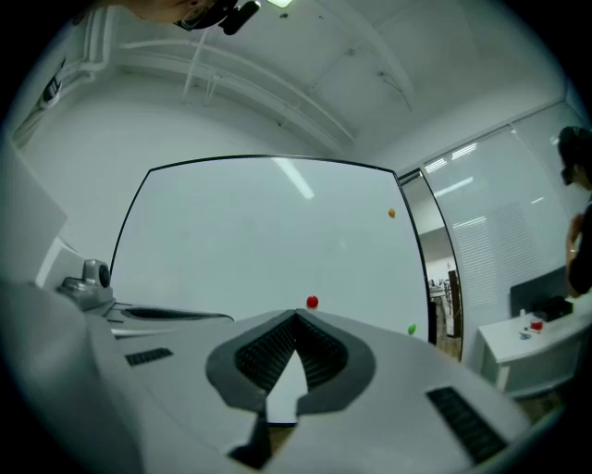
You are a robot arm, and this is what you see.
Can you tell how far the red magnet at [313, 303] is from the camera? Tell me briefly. The range from the camera to the red magnet at [313, 303] is 0.328 m.
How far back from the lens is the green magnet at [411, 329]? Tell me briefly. In this image, the depth of the green magnet at [411, 329] is roughly 0.311 m.
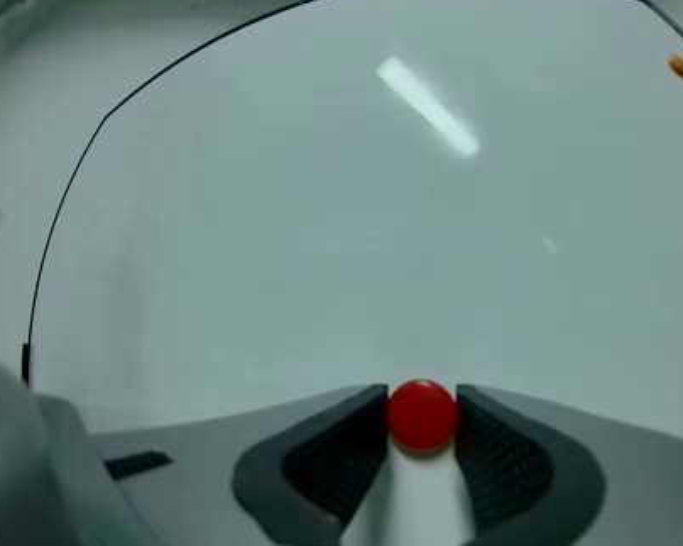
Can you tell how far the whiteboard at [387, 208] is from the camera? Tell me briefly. The range from the camera to the whiteboard at [387, 208] is 0.131 m.
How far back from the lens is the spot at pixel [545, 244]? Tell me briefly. In this image, the depth of the spot at pixel [545, 244] is roughly 0.094 m.
